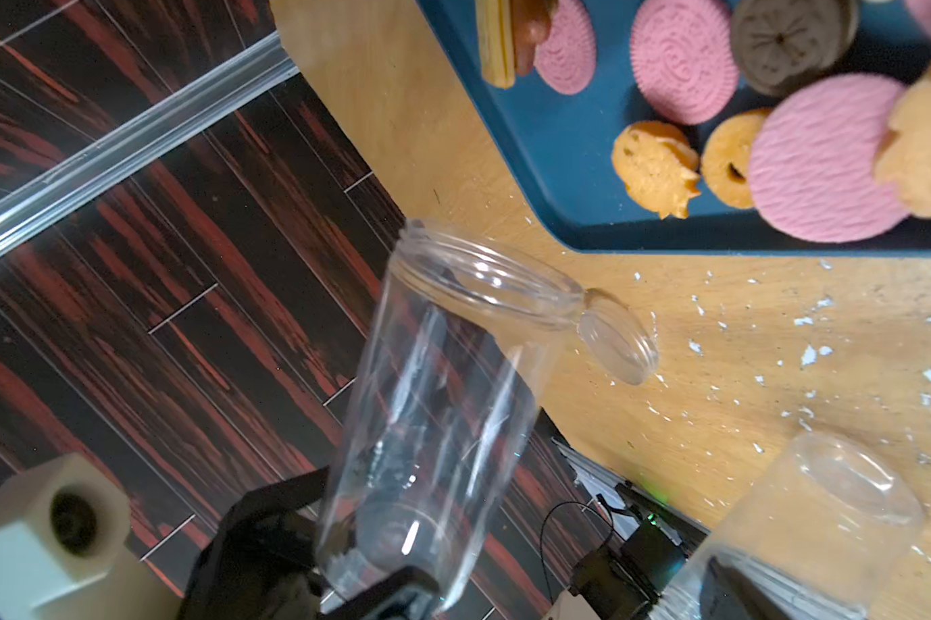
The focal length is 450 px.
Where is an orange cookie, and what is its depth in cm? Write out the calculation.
Position in the image: (725, 160)
Edge pixels: (724, 202), (740, 113)
Size in the image = sqrt((740 - 724)^2 + (202 - 113)^2) = 90 px
True size ≈ 3.1 cm
Depth = focal length * true size / size in the image = 450 * 3.1 / 90 = 15.5 cm
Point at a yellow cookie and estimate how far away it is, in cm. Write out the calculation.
Position in the image: (652, 157)
Edge pixels: (655, 121), (655, 212)
Size in the image = 212 - 121 = 91 px
True size ≈ 3.7 cm
Depth = focal length * true size / size in the image = 450 * 3.7 / 91 = 18.3 cm
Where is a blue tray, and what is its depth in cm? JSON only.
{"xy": [554, 134], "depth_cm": 24.5}
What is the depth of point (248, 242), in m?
0.69
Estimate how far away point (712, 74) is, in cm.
15.0
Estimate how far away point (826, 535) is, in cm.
20.6
